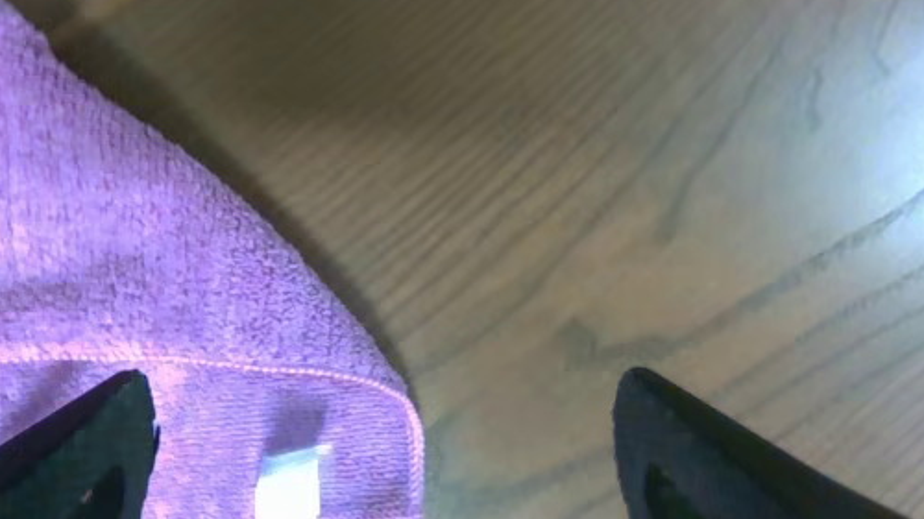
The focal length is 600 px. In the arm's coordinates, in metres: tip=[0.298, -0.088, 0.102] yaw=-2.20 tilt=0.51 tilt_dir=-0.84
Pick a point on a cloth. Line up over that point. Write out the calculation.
Cloth: pixel (30, 257)
Where the gripper would land: (341, 330)
Gap right in the picture ≈ -0.093 m
Gap up in the picture ≈ 0.023 m
Picture right, in the arm's axes = (cos(yaw), sin(yaw)) = (cos(-2.20), sin(-2.20)) = (-0.589, -0.808)
Picture up, in the arm's axes = (-sin(yaw), cos(yaw)) = (0.808, -0.589)
Move = gap right × picture right + gap up × picture up = -0.093 × (-0.589, -0.808) + 0.023 × (0.808, -0.589) = (0.073, 0.062) m
Target = tip + move = (0.298, -0.088) + (0.073, 0.062) = (0.371, -0.026) m
Distance to move = √(0.073² + 0.062²) = 0.096 m
Lined up already (within 0.02 m)? 0.096 ≥ 0.02, so no
